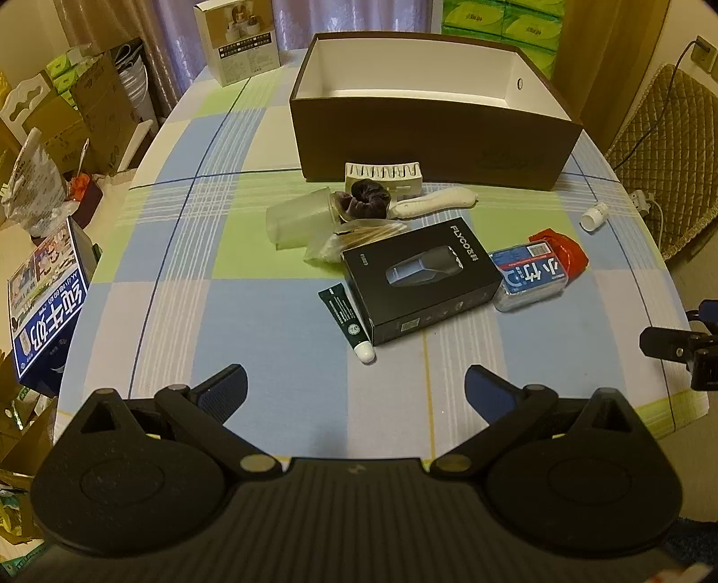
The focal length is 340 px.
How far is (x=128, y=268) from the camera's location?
0.330m

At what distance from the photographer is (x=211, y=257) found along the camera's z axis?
33.5 centimetres

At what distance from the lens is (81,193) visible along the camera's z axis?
69.6 centimetres

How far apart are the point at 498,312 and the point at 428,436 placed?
13.4cm

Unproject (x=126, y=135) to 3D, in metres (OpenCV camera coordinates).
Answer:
(-0.891, -0.591, 0.962)

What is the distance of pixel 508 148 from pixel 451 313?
0.204 metres

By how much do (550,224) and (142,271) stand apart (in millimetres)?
484

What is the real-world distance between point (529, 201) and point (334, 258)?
0.257 metres

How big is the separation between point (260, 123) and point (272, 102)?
0.066 metres

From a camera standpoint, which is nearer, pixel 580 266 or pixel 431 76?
pixel 580 266

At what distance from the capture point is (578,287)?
1.027 ft

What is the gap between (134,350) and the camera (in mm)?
281

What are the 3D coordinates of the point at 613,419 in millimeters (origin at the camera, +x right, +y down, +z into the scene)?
(73, 37, 70)

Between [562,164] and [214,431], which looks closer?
[214,431]

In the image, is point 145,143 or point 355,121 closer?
point 355,121

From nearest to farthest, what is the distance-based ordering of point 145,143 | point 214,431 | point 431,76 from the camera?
point 214,431
point 431,76
point 145,143

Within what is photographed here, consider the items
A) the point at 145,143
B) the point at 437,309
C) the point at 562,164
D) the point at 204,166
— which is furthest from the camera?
the point at 145,143

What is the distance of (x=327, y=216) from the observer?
1.036 feet

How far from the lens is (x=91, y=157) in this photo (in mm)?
759

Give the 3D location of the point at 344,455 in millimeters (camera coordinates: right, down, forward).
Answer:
(-11, 131, 241)

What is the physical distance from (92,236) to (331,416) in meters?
0.882

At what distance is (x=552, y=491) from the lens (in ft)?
0.153

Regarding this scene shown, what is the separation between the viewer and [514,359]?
0.277 m
